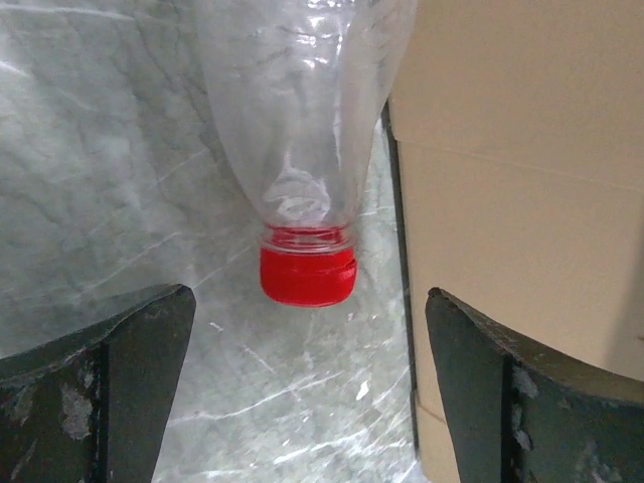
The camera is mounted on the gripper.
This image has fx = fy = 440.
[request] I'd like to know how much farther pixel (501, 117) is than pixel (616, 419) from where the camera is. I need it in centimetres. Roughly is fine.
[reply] about 10 centimetres
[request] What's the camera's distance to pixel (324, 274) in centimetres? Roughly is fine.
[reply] about 14 centimetres
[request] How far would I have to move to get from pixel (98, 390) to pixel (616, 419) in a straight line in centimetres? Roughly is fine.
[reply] about 9 centimetres
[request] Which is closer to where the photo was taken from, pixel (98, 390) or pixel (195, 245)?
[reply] pixel (98, 390)
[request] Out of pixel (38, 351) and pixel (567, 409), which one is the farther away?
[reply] pixel (38, 351)
